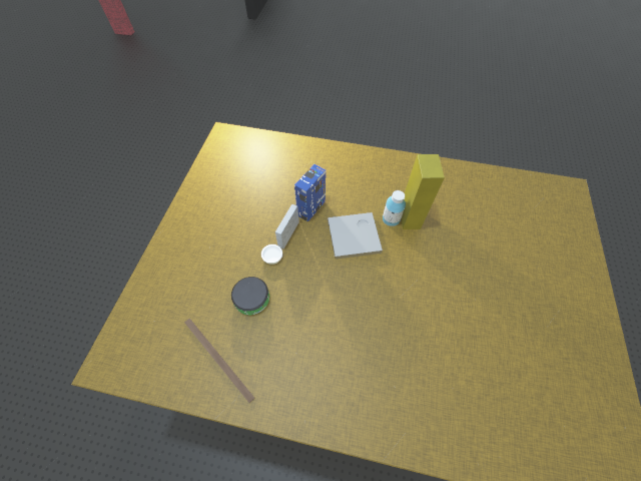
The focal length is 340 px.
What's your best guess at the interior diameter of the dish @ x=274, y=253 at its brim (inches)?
1.8
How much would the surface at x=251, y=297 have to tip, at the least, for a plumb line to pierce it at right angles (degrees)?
0
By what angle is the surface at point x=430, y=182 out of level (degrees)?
88
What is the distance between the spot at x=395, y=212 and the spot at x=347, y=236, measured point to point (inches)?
5.4
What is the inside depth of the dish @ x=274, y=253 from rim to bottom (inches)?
0.5
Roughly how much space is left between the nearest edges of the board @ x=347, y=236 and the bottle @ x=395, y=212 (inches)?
1.1
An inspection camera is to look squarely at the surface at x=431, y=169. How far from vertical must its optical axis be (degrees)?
0
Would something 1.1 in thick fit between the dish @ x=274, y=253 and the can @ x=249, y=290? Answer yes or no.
Yes
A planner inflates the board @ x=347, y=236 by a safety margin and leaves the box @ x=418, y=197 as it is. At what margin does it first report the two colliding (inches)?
2.9
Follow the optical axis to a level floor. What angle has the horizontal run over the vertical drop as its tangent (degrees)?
31
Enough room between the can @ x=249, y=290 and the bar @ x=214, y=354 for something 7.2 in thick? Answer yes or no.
No
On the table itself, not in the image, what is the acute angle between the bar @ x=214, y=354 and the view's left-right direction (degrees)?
45
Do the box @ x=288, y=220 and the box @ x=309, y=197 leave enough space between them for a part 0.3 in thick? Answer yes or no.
Yes
